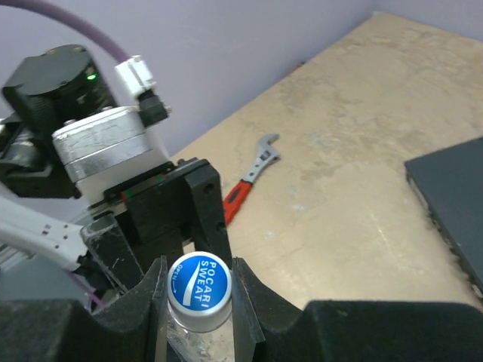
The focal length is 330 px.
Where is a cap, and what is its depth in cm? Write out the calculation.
Position in the image: (200, 283)
Opposite edges: (199, 251), (199, 332)
Apparent size = 332 - 251 = 81 px
True size: about 3.1 cm
Depth = focal length * true size / apparent size = 330 * 3.1 / 81 = 12.6 cm
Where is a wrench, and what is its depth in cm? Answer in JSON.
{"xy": [266, 157], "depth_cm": 65.3}
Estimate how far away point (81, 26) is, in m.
0.174
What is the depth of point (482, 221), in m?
0.392
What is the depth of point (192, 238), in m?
0.253
